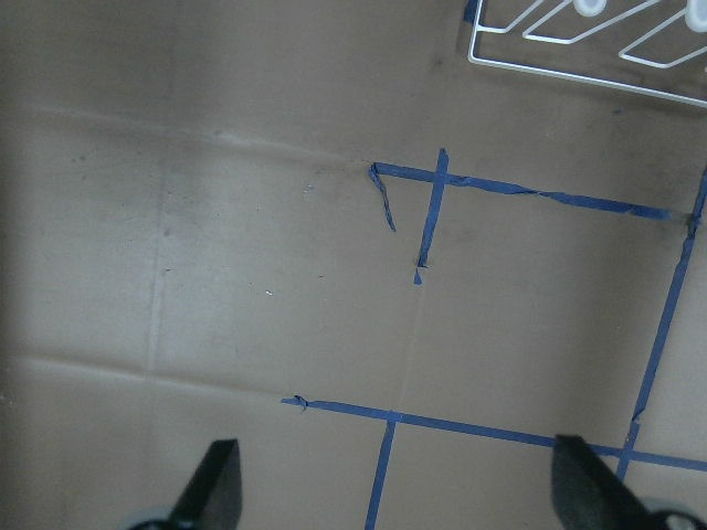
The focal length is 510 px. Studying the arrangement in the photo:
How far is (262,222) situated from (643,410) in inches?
16.37

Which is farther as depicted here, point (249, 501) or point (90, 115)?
point (249, 501)

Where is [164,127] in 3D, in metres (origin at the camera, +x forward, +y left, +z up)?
(0.464, 0.178, 0.122)

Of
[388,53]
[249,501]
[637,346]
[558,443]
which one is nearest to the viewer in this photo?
[558,443]

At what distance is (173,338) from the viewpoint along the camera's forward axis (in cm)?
50.3

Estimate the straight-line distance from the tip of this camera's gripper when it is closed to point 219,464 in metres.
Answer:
0.06

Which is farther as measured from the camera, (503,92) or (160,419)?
(160,419)

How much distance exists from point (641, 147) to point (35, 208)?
0.56 m

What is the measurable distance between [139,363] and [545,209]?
1.375 feet

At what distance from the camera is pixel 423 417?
0.51m

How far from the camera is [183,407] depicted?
51.7cm

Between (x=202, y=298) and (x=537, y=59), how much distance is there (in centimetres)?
37.6

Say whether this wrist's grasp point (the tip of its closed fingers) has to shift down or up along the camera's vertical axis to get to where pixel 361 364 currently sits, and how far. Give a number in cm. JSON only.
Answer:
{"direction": "down", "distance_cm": 4.1}

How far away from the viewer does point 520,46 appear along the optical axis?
0.44 metres

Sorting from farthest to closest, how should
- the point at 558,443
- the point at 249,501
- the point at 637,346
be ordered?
the point at 249,501, the point at 637,346, the point at 558,443

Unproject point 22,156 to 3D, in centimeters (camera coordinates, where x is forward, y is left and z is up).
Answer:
(47.2, 31.3, 9.8)

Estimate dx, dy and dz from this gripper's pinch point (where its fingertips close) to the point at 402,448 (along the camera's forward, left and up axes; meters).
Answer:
(0.359, -0.033, -0.130)

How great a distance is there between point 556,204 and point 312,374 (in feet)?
0.93

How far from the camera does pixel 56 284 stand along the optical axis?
49.5 centimetres

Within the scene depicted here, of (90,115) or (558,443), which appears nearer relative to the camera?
(558,443)

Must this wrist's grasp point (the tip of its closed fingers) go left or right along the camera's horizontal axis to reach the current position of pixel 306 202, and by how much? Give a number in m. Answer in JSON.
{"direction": "left", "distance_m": 0.060}

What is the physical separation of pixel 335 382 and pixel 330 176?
0.663 feet

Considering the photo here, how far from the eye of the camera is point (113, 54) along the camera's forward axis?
453 millimetres

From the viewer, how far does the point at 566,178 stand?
1.522 ft

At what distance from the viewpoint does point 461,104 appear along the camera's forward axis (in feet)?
1.49

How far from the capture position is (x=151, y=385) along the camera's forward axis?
0.51m

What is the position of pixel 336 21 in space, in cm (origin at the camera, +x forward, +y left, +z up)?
(44.4, 2.0, 20.9)
